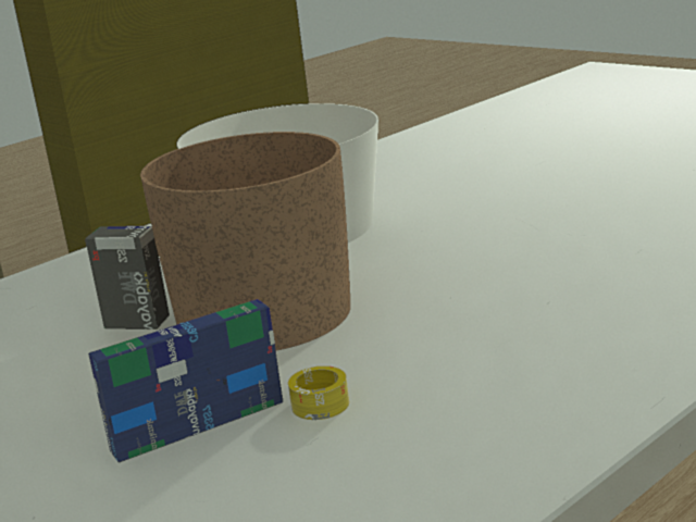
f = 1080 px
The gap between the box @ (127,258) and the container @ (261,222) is 6 mm.
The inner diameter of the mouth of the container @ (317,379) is 24 mm.
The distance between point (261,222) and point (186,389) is 117 mm.
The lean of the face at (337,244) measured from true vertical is 3°.
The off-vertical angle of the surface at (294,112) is 8°.
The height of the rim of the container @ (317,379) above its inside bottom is 12 mm.
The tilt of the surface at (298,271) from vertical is 3°.
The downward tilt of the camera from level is 22°.
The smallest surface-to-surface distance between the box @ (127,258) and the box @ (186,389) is 135 mm.
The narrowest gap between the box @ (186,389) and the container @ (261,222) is 52 mm.
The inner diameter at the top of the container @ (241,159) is 124 mm.
